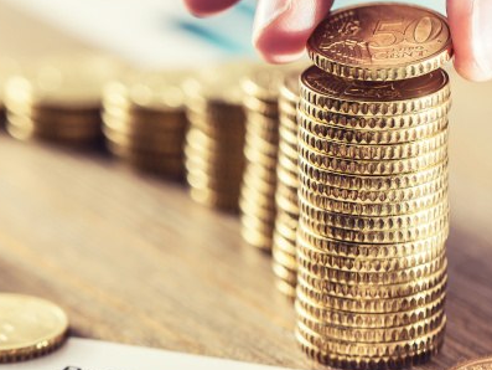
### Determine whether the pile of coins located at (374, 188) is narrower than 5 cm. Write 1 for yes and 0 for no.
1

### How long do you think the pile of coins located at (374, 188) is? Use centimeters. Just the number.
5.7

### At what distance from the camera does the pile of coins located at (374, 188) appear? Use centimeters. Just the number.
33.9

